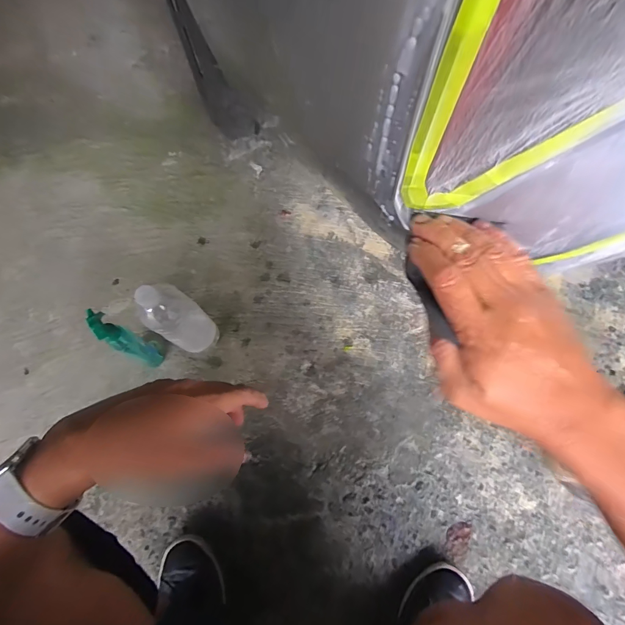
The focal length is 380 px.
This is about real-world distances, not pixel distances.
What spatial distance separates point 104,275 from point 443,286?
2.671ft

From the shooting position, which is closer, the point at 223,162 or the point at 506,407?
the point at 506,407

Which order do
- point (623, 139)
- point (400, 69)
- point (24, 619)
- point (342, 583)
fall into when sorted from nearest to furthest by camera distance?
point (400, 69)
point (623, 139)
point (24, 619)
point (342, 583)

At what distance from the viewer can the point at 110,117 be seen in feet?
3.357

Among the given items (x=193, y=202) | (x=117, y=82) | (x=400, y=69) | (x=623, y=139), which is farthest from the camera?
(x=117, y=82)

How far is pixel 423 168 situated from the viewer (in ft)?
0.819

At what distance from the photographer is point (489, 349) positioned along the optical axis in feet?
0.786

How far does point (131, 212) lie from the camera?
0.878m

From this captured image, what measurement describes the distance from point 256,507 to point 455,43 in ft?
2.355

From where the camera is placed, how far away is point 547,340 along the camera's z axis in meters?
0.236

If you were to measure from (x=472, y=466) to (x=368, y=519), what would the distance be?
0.716 ft

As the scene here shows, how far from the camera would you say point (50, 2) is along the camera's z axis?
3.561 feet

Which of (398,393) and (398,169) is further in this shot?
(398,393)

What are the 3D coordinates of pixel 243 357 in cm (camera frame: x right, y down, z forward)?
(-14.4, 9.5, 78.3)

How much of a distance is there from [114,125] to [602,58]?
44.98 inches

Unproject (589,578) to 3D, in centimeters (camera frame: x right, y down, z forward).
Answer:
(46.9, 45.0, 63.7)

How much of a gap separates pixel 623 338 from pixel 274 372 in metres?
0.718

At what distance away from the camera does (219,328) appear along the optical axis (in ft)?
2.613

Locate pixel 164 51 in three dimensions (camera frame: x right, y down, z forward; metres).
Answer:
(-0.430, -0.758, 1.092)

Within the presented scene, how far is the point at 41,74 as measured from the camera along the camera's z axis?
110.1 centimetres

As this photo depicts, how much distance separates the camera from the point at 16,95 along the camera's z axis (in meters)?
1.062

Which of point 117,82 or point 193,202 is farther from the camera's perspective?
point 117,82

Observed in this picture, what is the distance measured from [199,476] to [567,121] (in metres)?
0.361
